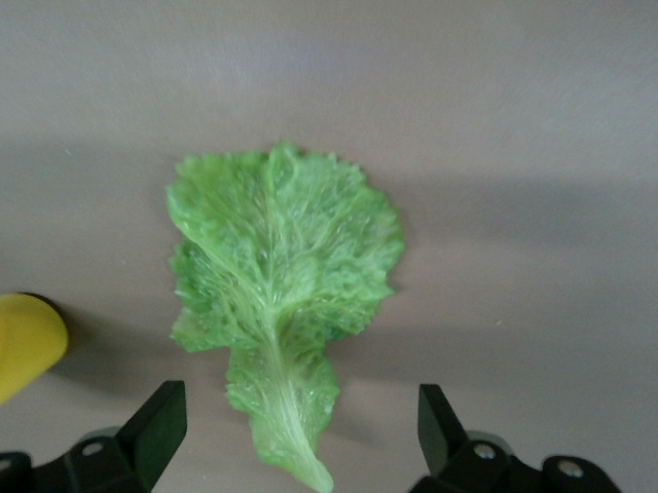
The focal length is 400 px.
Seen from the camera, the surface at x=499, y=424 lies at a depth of 23.6 cm.
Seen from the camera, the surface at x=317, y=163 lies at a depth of 19.1 cm.
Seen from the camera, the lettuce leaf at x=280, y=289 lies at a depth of 19.3 cm.
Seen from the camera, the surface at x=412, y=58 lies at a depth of 18.4 cm.
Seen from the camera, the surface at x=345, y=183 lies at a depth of 19.3 cm.
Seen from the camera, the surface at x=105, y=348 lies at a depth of 22.9 cm.
